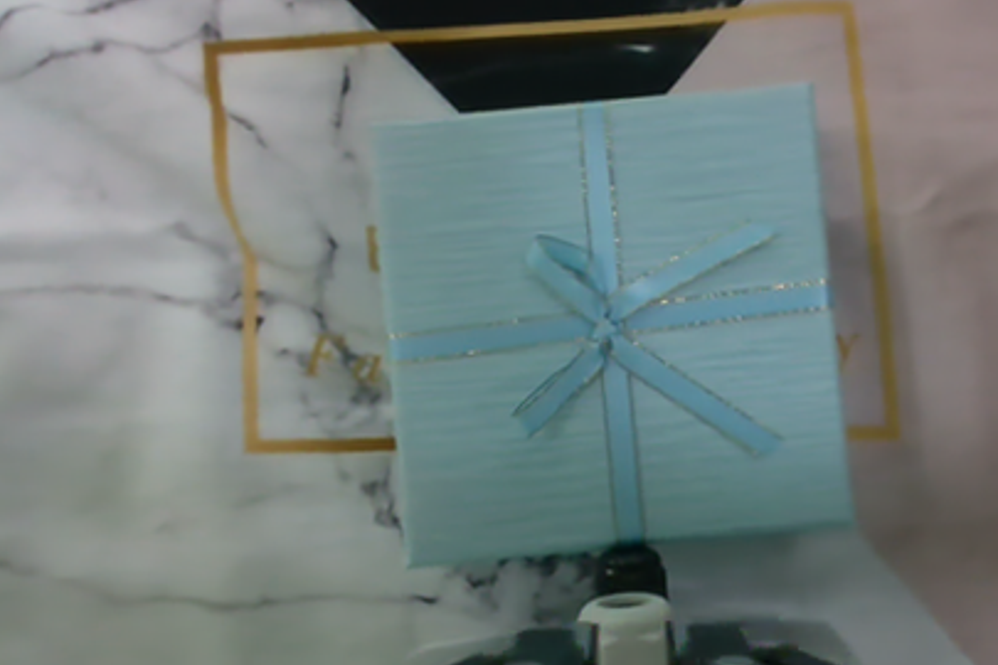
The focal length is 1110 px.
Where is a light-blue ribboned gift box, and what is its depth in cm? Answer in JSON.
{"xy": [604, 225], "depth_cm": 37.5}
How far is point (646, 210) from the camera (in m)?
0.38
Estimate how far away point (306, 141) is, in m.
0.44
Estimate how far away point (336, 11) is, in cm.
44.4
